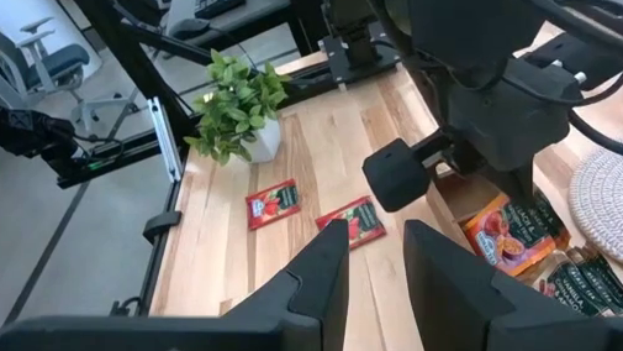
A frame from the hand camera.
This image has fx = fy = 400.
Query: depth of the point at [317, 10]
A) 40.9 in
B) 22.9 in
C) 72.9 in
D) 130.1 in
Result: A)
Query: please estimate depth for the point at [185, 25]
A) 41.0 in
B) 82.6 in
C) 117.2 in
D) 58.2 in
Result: A)
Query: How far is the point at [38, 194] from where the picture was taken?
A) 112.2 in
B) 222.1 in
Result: A)
